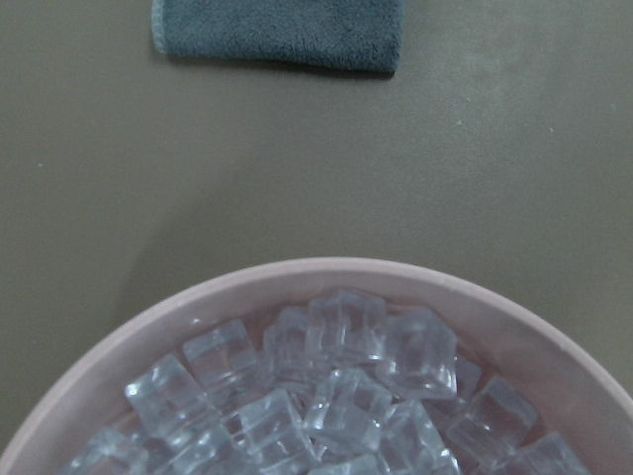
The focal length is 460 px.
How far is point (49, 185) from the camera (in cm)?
22.7
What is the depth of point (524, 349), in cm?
13.5
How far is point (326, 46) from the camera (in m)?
0.223
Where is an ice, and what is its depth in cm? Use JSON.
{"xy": [416, 370], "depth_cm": 15.7}
